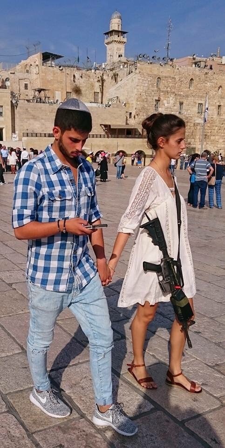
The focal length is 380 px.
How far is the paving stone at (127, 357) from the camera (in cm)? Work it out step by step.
Edge pixels: (112, 360), (158, 360)
Actual size: about 35.9 cm
Apparent size = 158 - 112 = 46 px
Distance from the camera = focal length * actual size / apparent size = 380 * 35.9 / 46 = 296.6 cm
